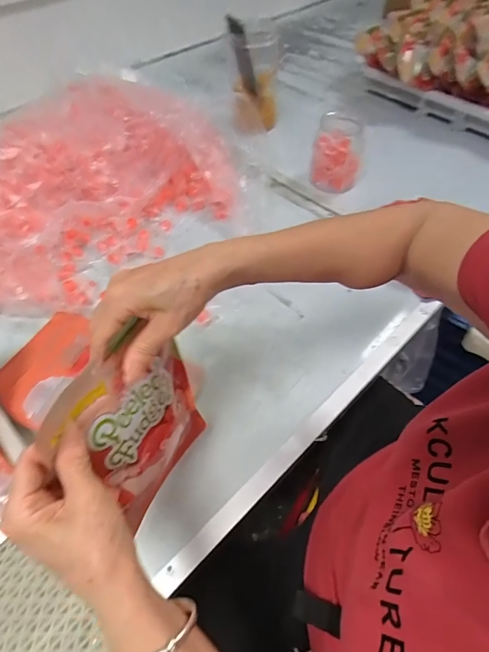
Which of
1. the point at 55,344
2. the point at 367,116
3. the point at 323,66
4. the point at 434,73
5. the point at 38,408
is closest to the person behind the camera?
the point at 38,408

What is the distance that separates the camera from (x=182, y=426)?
0.408 meters

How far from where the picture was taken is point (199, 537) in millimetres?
439

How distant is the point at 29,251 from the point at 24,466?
0.443 m

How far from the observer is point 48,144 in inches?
28.16

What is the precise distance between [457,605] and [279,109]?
1.031m

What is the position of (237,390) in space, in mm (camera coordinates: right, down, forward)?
(-10, 91, 543)

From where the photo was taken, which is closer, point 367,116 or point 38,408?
point 38,408

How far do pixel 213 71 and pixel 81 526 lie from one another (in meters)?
1.278

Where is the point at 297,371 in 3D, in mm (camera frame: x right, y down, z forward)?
(78, 67, 565)

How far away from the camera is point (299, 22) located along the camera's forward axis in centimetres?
138.1

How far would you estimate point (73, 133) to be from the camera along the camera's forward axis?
2.399 feet

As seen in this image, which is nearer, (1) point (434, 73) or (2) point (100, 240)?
(2) point (100, 240)

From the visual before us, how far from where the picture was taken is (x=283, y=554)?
490 millimetres

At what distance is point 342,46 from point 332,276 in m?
1.335

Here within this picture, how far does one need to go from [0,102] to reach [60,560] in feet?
4.657

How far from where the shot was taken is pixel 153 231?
71.8cm

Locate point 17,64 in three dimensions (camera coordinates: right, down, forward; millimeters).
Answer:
(-658, -759, 1112)

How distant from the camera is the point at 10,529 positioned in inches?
9.57

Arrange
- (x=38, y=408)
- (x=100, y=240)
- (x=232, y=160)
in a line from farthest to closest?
(x=232, y=160)
(x=100, y=240)
(x=38, y=408)

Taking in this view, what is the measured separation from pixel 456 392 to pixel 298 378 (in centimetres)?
27.3

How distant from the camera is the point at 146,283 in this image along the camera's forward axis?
0.291 m

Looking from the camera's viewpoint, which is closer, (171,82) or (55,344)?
(55,344)
